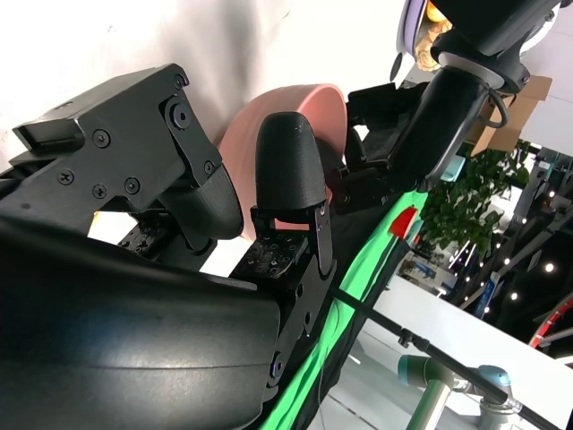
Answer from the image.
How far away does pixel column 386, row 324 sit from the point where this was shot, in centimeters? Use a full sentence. Relative to the camera, pixel column 386, row 324 sits at a depth of 94.6 cm.
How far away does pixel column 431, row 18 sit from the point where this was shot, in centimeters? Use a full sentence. Relative to the camera, pixel column 431, row 18 sits at a depth of 62.0 cm.
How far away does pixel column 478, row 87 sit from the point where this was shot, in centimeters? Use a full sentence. Relative to the camera, pixel column 478, row 87 sits at a depth of 25.1 cm.
